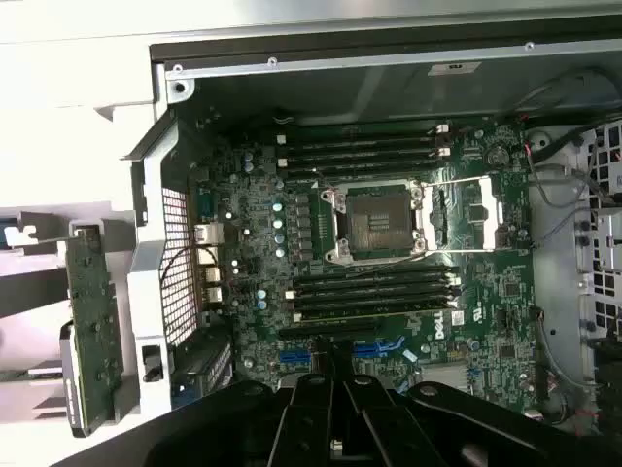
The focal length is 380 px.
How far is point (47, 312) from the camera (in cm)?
36.5
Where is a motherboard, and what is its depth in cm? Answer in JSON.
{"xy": [244, 243], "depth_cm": 35.2}
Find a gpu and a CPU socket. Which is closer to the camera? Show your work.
Gpu: at (91, 322), depth ≈ 30.7 cm
CPU socket: at (381, 219), depth ≈ 35.2 cm
Comparison: 30.7 < 35.2
Closer to the camera: gpu
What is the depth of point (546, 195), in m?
0.367
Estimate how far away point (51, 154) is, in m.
0.365
